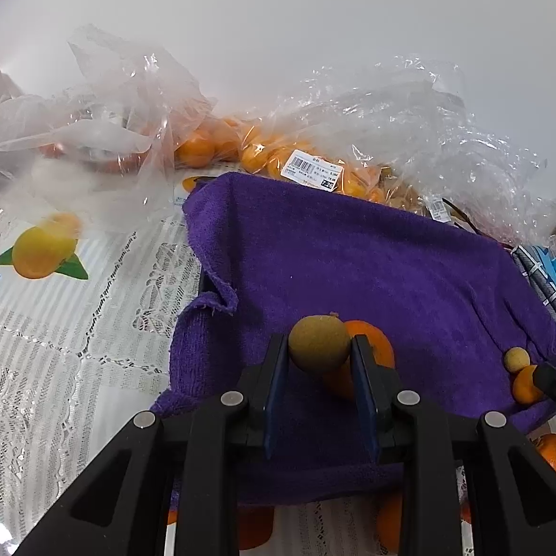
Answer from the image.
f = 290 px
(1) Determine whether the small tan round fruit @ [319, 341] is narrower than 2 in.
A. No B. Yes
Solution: B. Yes
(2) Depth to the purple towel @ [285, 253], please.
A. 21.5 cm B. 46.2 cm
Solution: A. 21.5 cm
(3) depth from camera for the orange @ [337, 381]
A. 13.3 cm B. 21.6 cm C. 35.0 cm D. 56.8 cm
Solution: A. 13.3 cm
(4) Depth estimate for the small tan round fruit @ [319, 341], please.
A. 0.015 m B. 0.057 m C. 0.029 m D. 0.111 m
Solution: D. 0.111 m
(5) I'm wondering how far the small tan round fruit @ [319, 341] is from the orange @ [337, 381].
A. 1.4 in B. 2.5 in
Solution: A. 1.4 in
